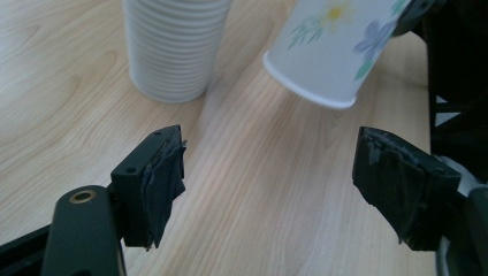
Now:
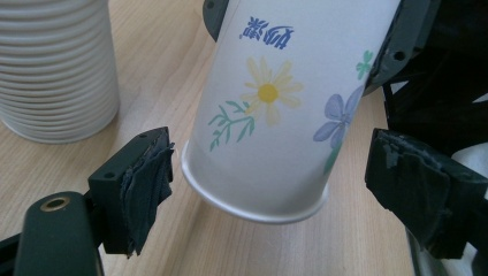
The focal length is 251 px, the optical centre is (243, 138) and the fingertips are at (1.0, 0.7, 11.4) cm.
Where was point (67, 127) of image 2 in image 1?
[176, 90]
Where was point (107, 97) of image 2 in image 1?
[206, 74]
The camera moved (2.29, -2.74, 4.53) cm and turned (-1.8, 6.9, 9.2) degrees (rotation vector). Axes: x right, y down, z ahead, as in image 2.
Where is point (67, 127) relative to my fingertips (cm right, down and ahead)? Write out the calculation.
In image 1: (176, 90)
Lens distortion: small
With the camera's turn undone = (176, 90) rotated by (1.8, -6.9, -9.2) degrees = (134, 94)
Parallax in x = 134 - 67 = 67 px
Pixels from centre = 134 - 243 = -109 px
Depth = (focal length * move right - pixels from centre * move ahead) / parallax = (251 * 2.29 - (-109) * 4.53) / 67 = (574.79 - (-493.77)) / 67 = 1068.56 / 67 = 15.9 cm
Right of the camera ≈ -11.3 cm
Down from the camera ≈ -0.7 cm
From the fingertips = (right, down, depth) - fingertips = (-11.3, -0.7, 15.9) - (1.0, 0.7, 11.4) = (-12.3, -1.4, 4.5) cm
Between the fingers? no
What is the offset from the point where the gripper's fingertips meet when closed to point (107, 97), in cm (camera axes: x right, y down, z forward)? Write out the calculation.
In image 1: (206, 74)
Lens distortion: small
With the camera's turn undone = (206, 74) rotated by (1.8, -6.9, -9.2) degrees = (163, 73)
Parallax in x = 163 - 107 = 56 px
Pixels from centre = 163 - 243 = -80 px
Depth = (focal length * move right - pixels from centre * move ahead) / parallax = (251 * 2.29 - (-80) * 4.53) / 56 = (574.79 - (-362.4)) / 56 = 937.19 / 56 = 16.7 cm
Right of the camera ≈ -9.2 cm
Down from the camera ≈ -2.8 cm
From the fingertips = (right, down, depth) - fingertips = (-9.2, -2.8, 16.7) - (1.0, 0.7, 11.4) = (-10.2, -3.5, 5.3) cm
Between the fingers? no
